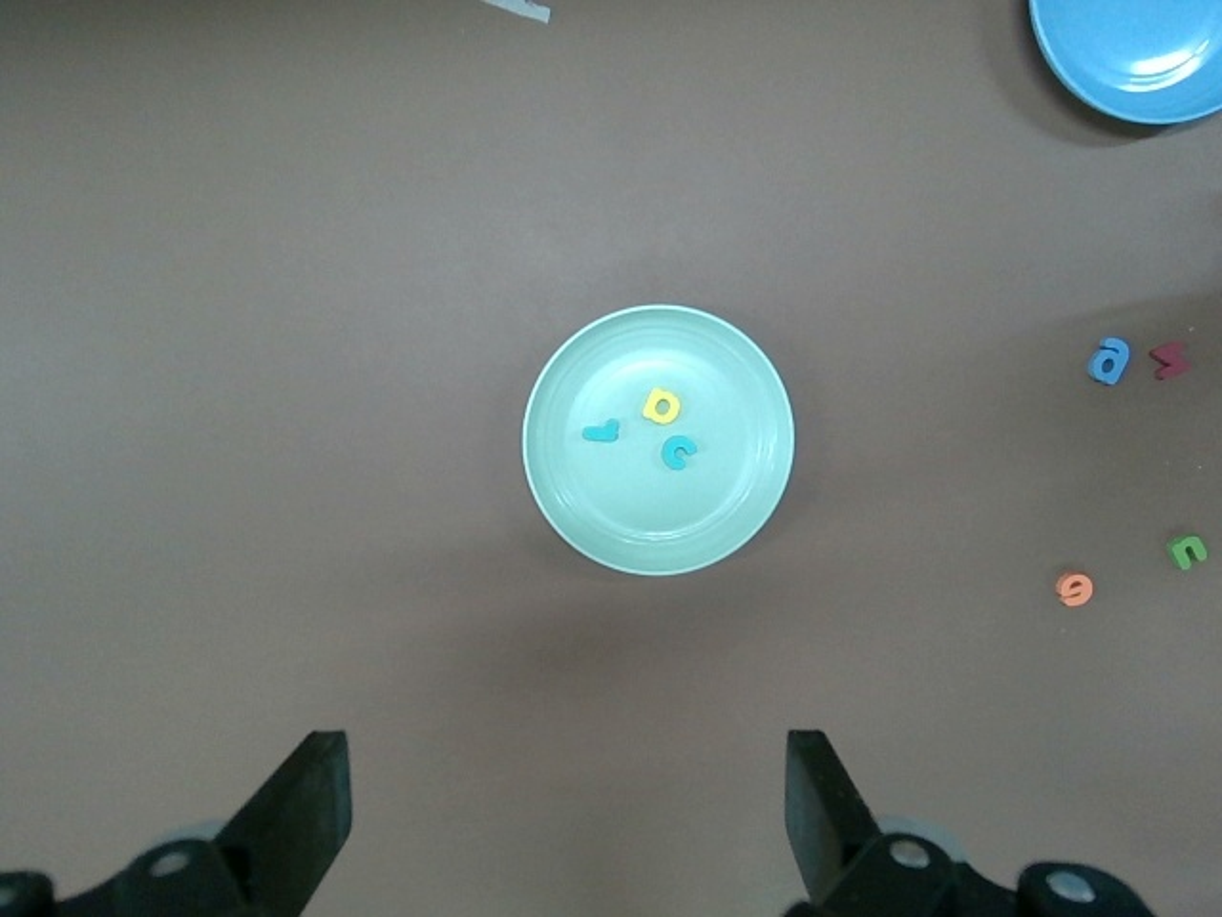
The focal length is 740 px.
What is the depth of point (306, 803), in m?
0.129
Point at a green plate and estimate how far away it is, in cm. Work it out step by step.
Location: (652, 507)
Endpoints: (524, 440), (793, 440)
Size in pixels = 793 - 524 = 269 px
Physical size: about 19.7 cm
Distance from the camera = focal length * physical size / size in pixels = 740 * 19.7 / 269 = 54.2 cm
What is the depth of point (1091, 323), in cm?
56.2
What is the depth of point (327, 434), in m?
0.554
